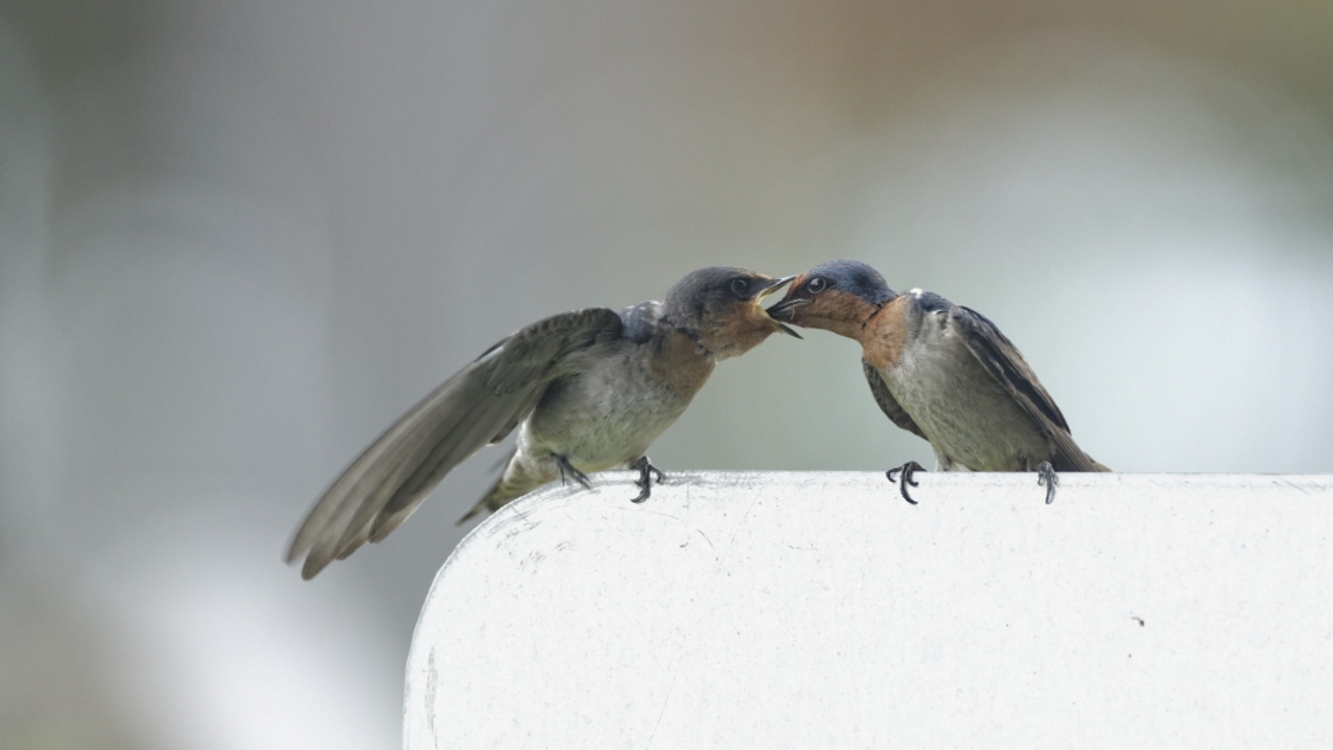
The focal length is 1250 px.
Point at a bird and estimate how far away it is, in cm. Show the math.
Location: (549, 409)
Opposite edges: (290, 542), (790, 279)
Apparent span = sqrt((790 - 290)^2 + (542 - 279)^2) = 565 px
Real span: about 15.2 cm
Depth = focal length * real span / apparent span = 1250 * 15.2 / 565 = 33.6 cm
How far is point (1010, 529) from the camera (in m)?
0.240
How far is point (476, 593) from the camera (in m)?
0.243
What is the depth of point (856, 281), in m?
0.332
